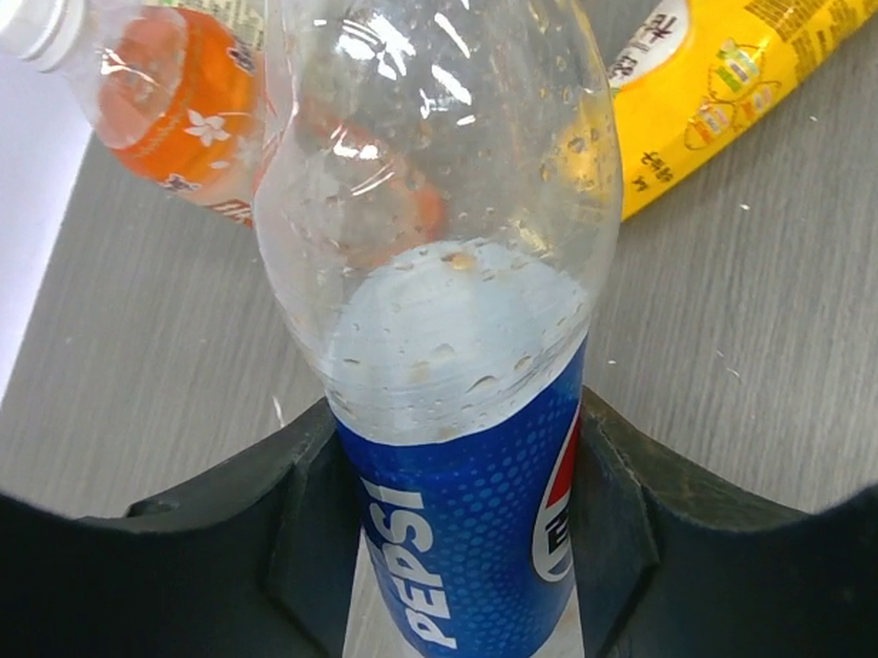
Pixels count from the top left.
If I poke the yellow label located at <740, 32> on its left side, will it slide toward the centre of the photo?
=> no
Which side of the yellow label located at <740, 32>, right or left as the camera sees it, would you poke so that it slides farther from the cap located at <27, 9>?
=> left
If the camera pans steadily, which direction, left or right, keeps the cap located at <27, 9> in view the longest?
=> left
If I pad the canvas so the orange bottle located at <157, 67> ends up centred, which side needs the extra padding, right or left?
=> left
